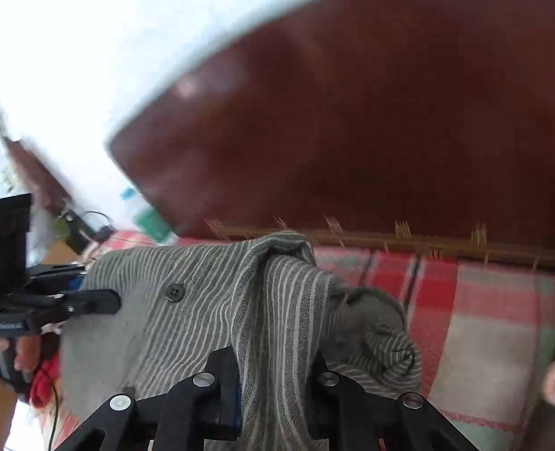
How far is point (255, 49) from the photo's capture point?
163 mm

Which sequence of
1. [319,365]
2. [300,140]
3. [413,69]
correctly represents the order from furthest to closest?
[300,140]
[413,69]
[319,365]

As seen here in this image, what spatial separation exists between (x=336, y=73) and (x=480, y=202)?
0.131m

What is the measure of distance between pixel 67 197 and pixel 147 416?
42.17 inches

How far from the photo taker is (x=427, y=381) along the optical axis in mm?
138

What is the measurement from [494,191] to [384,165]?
8.4cm

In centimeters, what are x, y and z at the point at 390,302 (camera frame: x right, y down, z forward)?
(8.5, 5.5, 18.8)

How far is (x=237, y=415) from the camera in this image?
0.064 metres

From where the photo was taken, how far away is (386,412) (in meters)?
0.061

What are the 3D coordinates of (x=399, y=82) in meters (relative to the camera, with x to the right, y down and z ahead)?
(0.072, -0.086, 0.136)

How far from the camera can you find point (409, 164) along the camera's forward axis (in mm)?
173

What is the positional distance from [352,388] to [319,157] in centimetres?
17.5

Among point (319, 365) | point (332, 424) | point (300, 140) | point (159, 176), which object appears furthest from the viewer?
point (159, 176)

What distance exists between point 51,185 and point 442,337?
45.34 inches

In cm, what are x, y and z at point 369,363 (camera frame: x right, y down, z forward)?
(6.0, 8.7, 15.3)

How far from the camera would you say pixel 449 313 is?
0.537 feet

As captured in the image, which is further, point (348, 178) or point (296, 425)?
point (348, 178)

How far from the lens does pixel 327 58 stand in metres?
0.148

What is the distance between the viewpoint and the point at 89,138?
0.418m

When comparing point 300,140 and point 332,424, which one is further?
point 300,140

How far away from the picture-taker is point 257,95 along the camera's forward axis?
0.194 m

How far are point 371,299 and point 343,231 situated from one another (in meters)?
0.083

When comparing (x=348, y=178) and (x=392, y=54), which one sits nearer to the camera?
(x=392, y=54)
